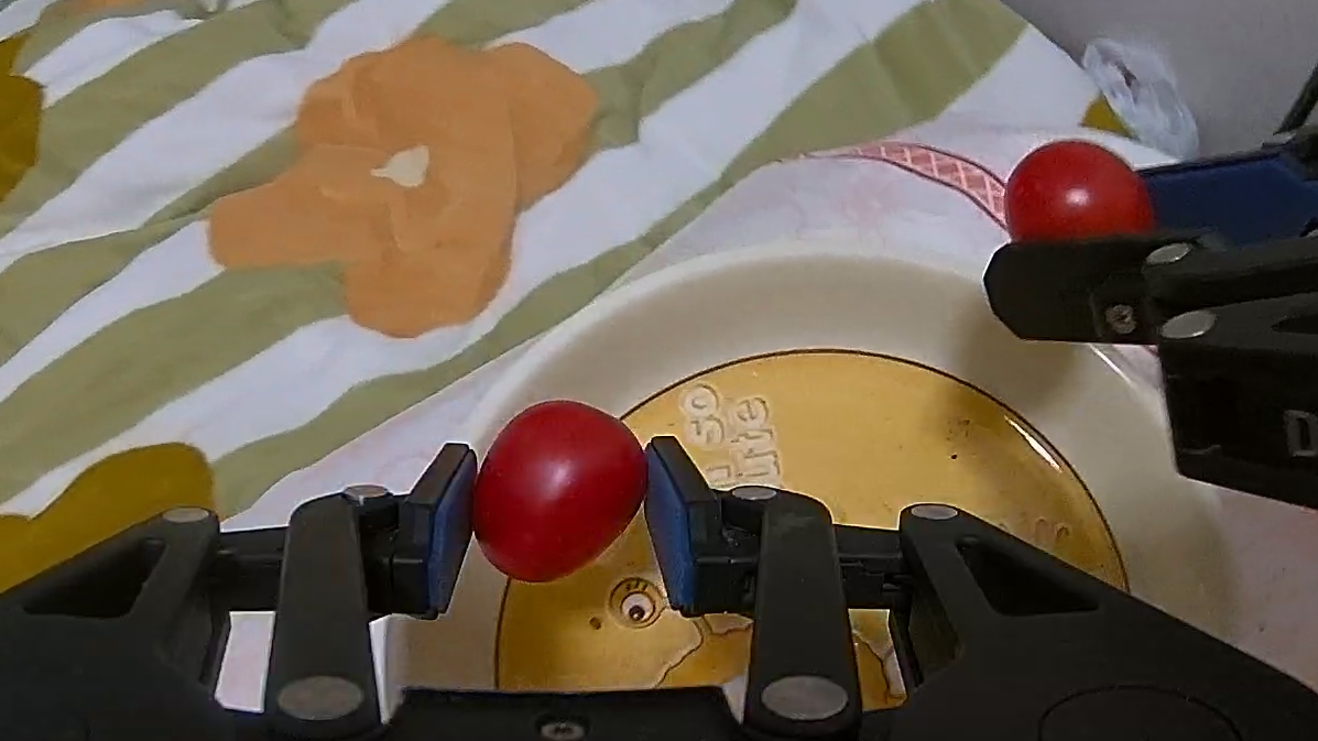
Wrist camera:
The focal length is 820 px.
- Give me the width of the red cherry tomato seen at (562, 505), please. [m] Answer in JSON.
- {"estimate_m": 0.028}
